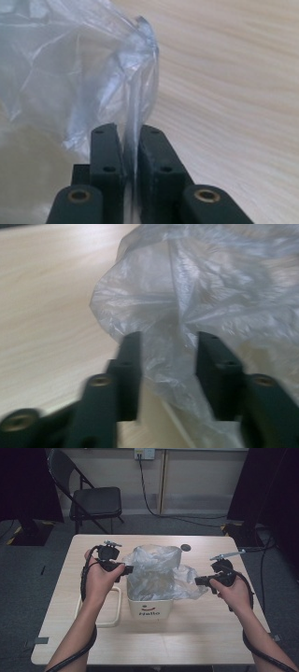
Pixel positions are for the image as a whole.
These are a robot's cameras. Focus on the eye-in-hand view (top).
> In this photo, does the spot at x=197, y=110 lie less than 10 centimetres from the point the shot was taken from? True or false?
False
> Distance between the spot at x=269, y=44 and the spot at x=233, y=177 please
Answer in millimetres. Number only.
134
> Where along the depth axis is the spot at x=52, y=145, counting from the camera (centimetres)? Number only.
23.7
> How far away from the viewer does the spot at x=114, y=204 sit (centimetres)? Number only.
7.9
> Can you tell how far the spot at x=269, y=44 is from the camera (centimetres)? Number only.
29.9
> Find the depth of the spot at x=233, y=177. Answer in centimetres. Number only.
24.4
